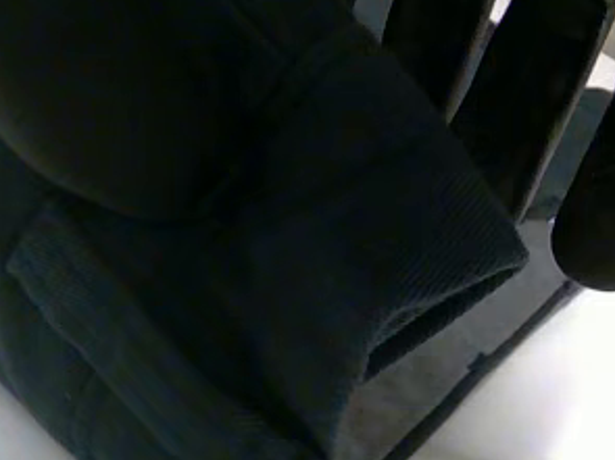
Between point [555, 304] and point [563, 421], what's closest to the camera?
Point [563, 421]
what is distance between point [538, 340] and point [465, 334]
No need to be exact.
Around 3 cm
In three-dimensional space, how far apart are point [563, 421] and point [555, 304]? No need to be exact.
Around 6 cm
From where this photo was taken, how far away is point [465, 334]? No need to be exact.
Around 23 cm
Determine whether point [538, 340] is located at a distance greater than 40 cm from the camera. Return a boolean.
False
